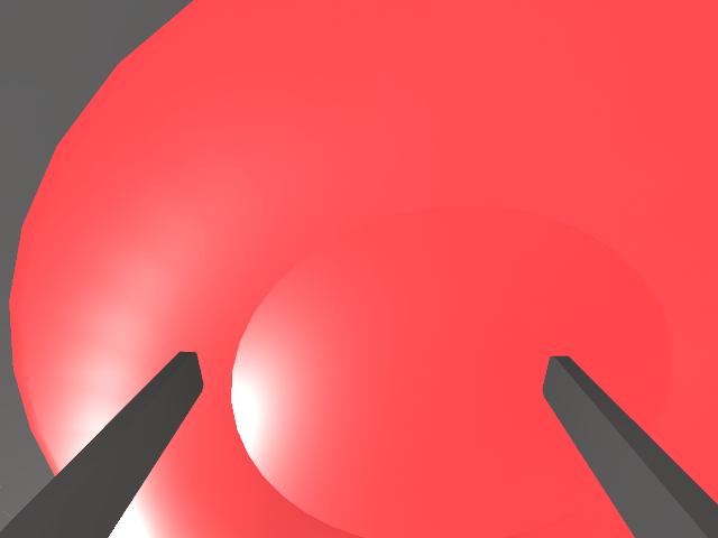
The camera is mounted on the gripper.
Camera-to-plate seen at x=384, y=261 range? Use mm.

92

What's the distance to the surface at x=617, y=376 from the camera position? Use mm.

105

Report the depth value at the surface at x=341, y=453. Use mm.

120

